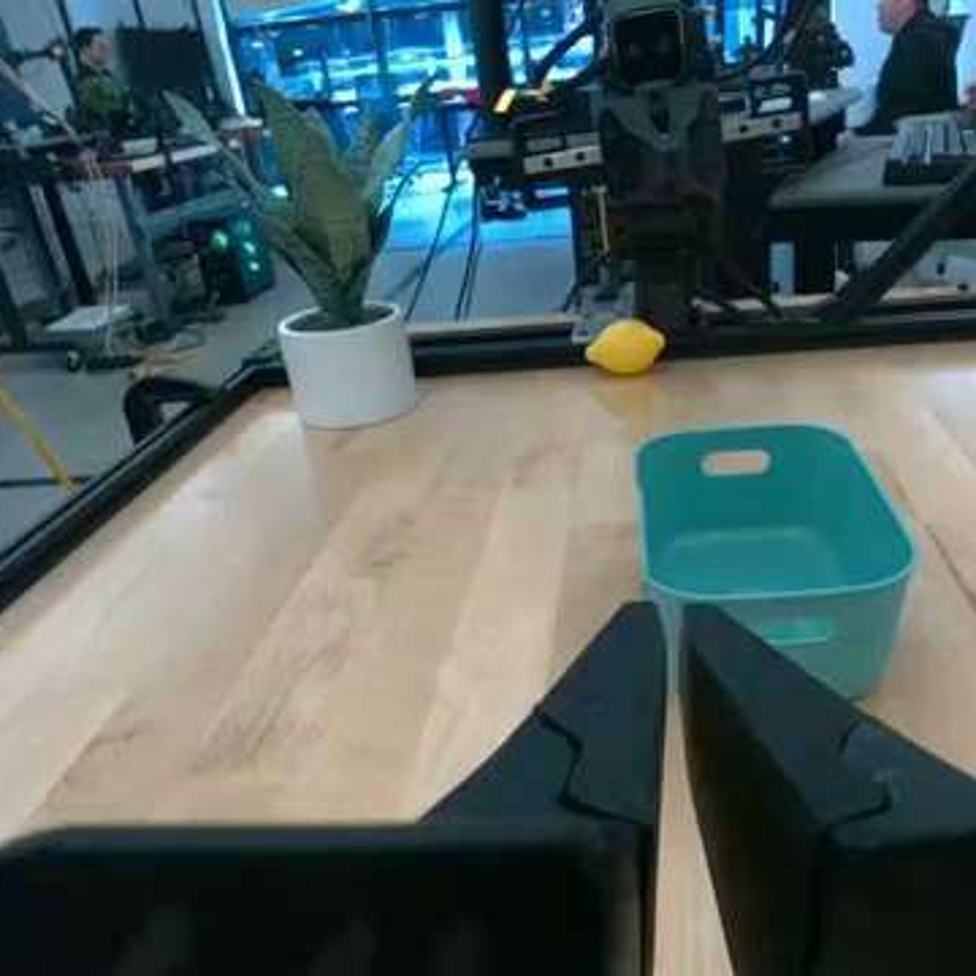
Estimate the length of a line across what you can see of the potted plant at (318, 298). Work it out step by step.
Real size: about 21.2 cm
Endpoints: (313, 424), (326, 123)
Apparent size = sqrt((326 - 313)^2 + (424 - 123)^2) = 301 px
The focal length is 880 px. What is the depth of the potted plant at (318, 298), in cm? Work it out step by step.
Distance from the camera = focal length * real size / apparent size = 880 * 21.2 / 301 = 62.0 cm
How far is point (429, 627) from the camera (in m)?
0.411
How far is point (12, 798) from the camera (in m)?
0.331
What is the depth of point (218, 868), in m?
0.035
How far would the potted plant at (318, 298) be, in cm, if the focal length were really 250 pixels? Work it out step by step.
Distance from the camera = focal length * real size / apparent size = 250 * 21.2 / 301 = 17.6 cm
